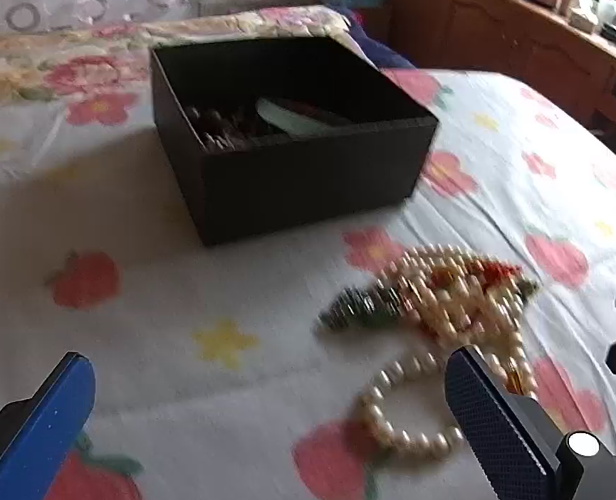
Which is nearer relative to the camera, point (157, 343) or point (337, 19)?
point (157, 343)

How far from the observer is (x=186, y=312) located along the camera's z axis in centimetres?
17.9

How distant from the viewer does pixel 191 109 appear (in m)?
0.26

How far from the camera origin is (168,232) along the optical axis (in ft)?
0.69

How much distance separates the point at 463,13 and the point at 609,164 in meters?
1.38

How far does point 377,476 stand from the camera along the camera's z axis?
142mm

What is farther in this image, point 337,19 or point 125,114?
point 337,19

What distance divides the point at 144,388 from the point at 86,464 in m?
0.04

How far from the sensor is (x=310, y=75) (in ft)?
0.96

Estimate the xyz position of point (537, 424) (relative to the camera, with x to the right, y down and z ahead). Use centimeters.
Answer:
(4.8, 3.6, 7.7)

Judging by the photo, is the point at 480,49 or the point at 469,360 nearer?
the point at 469,360

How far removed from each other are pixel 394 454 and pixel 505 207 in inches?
7.30

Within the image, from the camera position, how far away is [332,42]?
27.7 cm

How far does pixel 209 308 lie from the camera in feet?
0.60

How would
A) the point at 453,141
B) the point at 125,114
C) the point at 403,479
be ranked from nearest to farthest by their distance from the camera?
the point at 403,479 → the point at 125,114 → the point at 453,141

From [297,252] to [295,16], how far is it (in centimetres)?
126.0

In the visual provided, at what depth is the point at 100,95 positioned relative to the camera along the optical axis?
0.29 m

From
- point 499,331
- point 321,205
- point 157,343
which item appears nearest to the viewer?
point 157,343

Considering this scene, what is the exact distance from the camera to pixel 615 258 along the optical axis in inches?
9.86

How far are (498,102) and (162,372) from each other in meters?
0.39

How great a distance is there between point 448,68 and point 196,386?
172.9 centimetres

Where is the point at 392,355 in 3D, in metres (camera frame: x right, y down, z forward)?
(0.036, 0.045, 0.179)

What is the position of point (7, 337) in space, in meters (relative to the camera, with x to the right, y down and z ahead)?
(-0.126, 0.039, 0.152)
